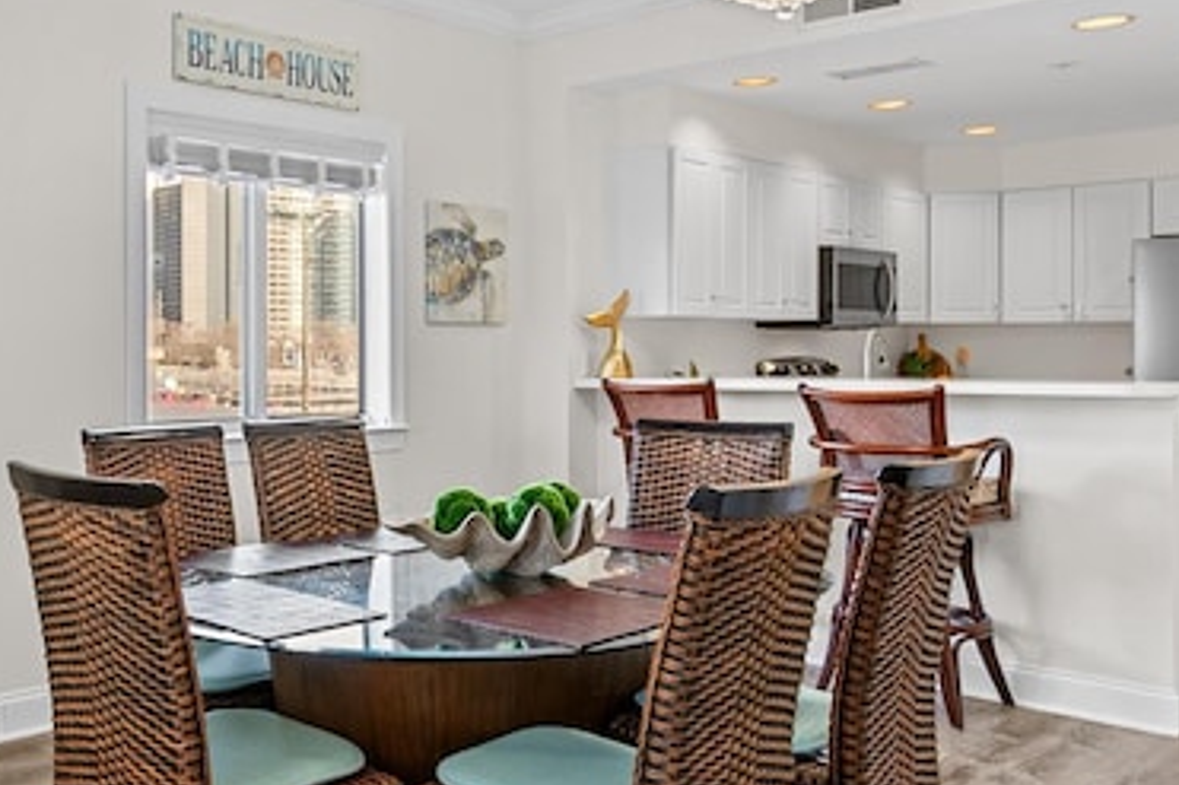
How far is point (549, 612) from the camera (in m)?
2.230
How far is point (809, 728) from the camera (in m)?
2.268
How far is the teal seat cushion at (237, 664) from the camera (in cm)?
273.2
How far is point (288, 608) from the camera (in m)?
2.299
